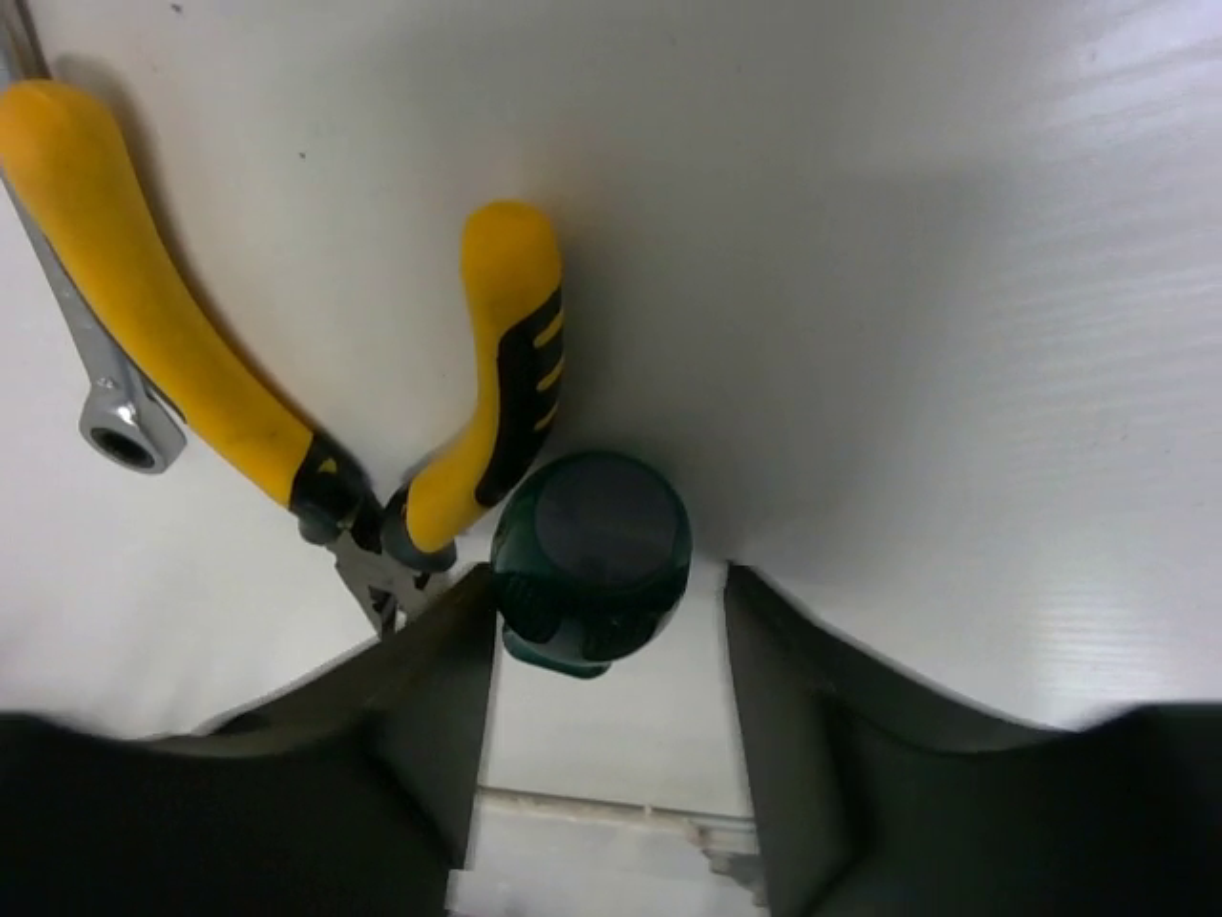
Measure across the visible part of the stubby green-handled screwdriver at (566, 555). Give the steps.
Actual span ≈ 3.3 cm
Opposite edges: (494, 535), (684, 589)
Span in pixels = √((684 − 494)² + (589 − 535)²) = 198 px
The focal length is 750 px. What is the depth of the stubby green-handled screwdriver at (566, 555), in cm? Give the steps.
Distance = focal length × actual span / span in pixels = 750 × 3.3 / 198 = 12.5 cm
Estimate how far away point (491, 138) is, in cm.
8.9
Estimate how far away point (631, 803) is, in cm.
33.0
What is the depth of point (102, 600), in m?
0.269
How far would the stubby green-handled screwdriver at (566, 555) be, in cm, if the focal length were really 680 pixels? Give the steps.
Distance = focal length × actual span / span in pixels = 680 × 3.3 / 198 = 11.3 cm
